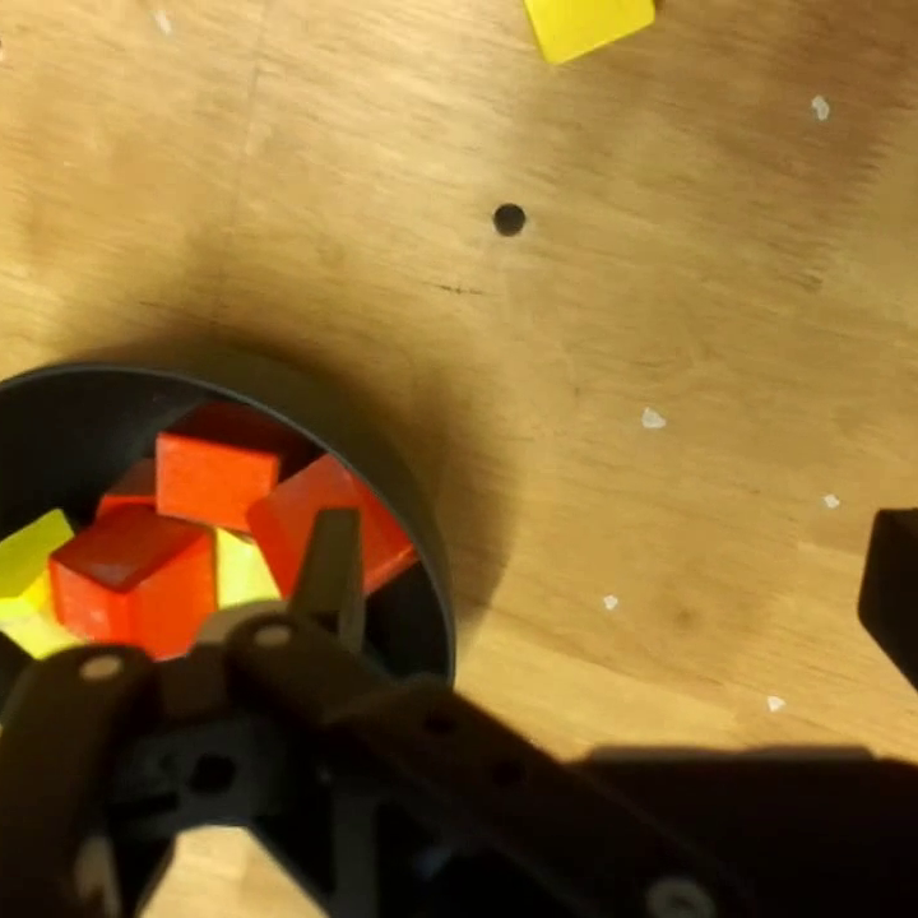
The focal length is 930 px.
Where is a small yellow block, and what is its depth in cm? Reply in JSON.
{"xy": [12, 590], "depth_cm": 29.2}
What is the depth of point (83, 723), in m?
0.096
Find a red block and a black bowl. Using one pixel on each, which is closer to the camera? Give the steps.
Red block: at (130, 571), depth ≈ 27.0 cm
Black bowl: at (40, 441), depth ≈ 30.2 cm
Comparison: 27.0 < 30.2
Closer: red block
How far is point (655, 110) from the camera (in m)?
0.248
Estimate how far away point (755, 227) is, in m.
0.258
